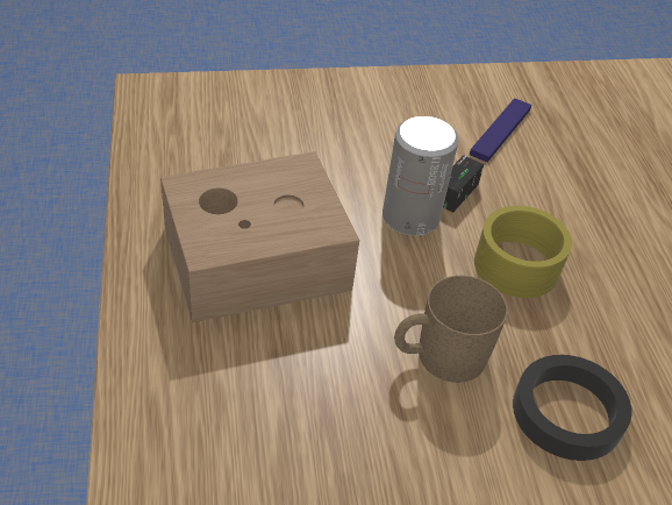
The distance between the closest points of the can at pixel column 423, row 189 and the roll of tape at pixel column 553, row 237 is 5.2 cm.
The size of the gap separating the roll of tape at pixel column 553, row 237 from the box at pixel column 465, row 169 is 5.5 cm.
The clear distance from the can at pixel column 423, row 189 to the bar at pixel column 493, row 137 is 11.1 cm.
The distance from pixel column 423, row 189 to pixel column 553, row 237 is 15.2 cm.
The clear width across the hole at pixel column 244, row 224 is 1.3 cm.
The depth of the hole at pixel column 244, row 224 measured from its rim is 1.1 cm.
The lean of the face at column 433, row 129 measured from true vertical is 90°.
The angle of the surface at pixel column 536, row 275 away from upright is 0°.
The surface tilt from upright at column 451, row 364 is 3°.
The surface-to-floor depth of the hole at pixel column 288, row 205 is 0.3 cm.
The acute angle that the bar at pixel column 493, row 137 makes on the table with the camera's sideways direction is 58°.
